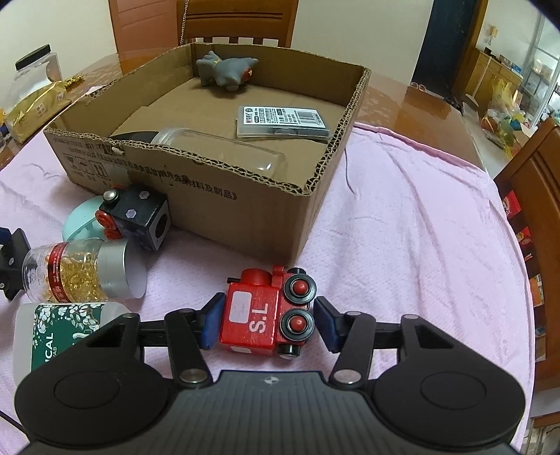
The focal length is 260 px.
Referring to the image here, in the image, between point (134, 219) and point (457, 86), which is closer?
point (134, 219)

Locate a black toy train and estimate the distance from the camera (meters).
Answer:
(134,218), 0.142 meters

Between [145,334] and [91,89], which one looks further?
[91,89]

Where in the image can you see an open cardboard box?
(244, 195)

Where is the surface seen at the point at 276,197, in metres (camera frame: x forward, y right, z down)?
(0.120, 0.002, -0.020)

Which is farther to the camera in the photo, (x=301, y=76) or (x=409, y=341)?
(x=301, y=76)

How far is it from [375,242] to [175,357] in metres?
0.171

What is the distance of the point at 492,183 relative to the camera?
253 mm

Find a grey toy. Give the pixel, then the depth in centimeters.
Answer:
[228, 70], 26.7 centimeters

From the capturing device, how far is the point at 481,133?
6.530 feet

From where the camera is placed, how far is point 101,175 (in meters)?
0.172

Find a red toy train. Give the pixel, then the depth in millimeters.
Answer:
(267, 320), 126 millimeters

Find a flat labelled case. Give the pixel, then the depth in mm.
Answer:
[283, 120], 228 mm

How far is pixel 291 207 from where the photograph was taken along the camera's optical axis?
121 mm

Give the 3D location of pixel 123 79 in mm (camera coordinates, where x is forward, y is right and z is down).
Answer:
(218, -169, -182)

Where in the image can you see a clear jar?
(217, 149)

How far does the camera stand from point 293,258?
0.531 feet

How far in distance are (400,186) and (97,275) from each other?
0.261 metres

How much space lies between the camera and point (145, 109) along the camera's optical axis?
0.266m

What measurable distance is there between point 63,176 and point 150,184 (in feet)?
0.602

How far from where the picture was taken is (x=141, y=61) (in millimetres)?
442

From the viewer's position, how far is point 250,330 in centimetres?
12.5

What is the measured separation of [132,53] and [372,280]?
778 mm
